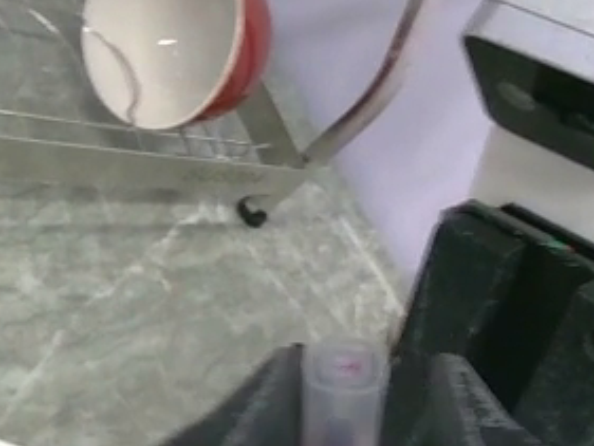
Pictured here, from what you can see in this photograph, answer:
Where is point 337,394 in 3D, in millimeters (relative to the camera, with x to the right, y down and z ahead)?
(7, 28, 132)

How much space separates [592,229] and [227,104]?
0.31 m

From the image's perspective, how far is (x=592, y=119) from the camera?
0.558 ft

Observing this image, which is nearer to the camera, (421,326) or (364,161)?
(421,326)

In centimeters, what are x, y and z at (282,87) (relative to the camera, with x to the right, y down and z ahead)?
(-1.1, -11.8, 74.1)

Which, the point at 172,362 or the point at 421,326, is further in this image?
the point at 172,362

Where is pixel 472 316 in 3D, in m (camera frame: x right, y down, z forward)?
(0.041, 0.022, 0.188)

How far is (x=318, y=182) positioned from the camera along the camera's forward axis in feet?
2.25

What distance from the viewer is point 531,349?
0.19 m

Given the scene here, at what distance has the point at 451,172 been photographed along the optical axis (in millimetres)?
711

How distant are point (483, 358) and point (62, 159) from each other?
263 millimetres

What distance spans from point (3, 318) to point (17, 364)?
24mm

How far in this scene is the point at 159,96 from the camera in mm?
502

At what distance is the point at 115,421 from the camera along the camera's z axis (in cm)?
41.4

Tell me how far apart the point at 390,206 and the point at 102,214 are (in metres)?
0.32

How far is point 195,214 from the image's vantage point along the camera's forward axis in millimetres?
551

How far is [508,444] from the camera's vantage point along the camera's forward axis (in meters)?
0.10

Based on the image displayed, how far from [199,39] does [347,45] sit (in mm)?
285

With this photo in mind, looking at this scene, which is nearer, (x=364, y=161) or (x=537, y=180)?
(x=537, y=180)

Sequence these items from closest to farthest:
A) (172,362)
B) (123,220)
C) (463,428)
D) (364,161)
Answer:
(463,428), (172,362), (123,220), (364,161)

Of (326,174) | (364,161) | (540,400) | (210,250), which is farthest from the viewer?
(364,161)

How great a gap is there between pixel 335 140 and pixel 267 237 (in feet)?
0.30

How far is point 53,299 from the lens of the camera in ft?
1.42
